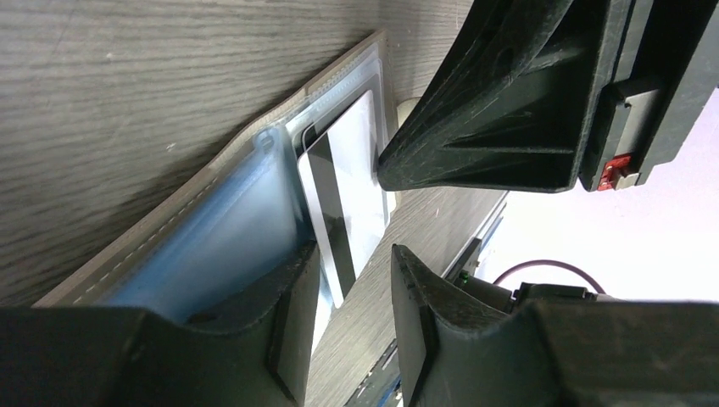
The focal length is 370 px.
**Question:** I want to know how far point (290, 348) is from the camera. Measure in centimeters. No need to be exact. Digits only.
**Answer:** 8

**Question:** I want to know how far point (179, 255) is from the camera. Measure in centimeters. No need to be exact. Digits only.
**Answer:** 9

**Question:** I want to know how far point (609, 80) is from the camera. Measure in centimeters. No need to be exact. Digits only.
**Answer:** 10

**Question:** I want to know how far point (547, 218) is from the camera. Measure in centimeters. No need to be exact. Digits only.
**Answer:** 64

